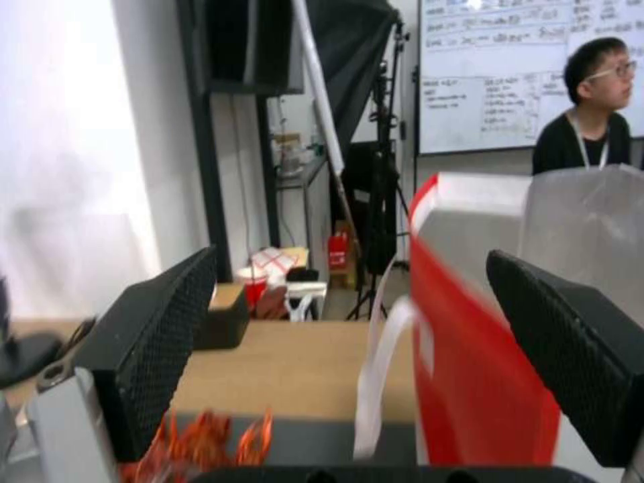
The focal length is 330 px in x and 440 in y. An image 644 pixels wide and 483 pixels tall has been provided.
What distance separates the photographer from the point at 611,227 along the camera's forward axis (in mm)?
277

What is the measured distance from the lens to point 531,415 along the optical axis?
0.455ft

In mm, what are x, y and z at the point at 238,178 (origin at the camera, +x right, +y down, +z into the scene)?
(-283, -157, 1089)

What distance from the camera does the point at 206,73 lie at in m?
0.681

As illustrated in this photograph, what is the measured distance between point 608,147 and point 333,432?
1.702 m

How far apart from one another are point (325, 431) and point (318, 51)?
0.930 metres

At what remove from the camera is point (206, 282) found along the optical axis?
110 mm

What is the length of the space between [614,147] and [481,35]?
98.2 centimetres

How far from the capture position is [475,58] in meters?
2.147

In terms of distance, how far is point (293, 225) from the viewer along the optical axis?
1.830 m

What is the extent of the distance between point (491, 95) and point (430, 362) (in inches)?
93.33

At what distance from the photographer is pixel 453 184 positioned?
1.039 feet

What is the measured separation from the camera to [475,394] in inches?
7.03

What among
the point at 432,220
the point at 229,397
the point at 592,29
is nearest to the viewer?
the point at 432,220

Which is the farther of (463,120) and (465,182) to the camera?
(463,120)

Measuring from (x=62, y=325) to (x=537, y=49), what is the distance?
8.681 ft

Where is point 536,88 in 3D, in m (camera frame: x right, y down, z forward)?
(1.412, -0.757, 2.134)

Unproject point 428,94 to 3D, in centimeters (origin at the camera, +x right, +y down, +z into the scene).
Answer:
(73.5, -76.2, 225.2)

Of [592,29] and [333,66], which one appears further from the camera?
[592,29]

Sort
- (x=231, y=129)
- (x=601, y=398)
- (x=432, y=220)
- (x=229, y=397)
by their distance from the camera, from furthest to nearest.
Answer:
(x=231, y=129), (x=229, y=397), (x=432, y=220), (x=601, y=398)

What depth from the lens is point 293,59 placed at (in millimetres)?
1266

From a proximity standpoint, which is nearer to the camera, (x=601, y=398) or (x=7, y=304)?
(x=601, y=398)

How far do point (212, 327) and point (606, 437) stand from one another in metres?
0.691
